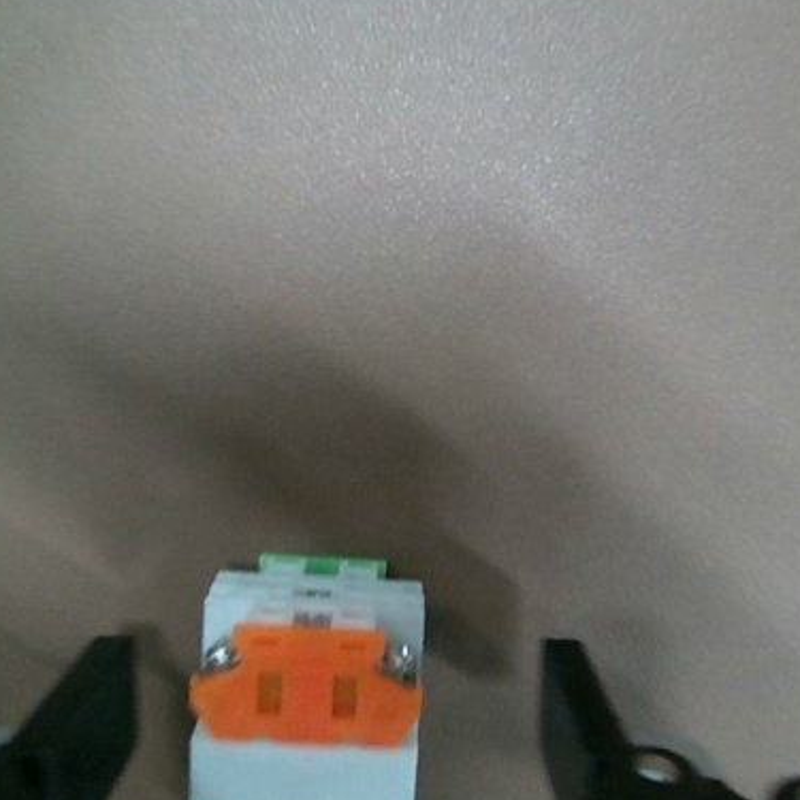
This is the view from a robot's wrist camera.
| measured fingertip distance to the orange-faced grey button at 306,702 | 2.5 cm |
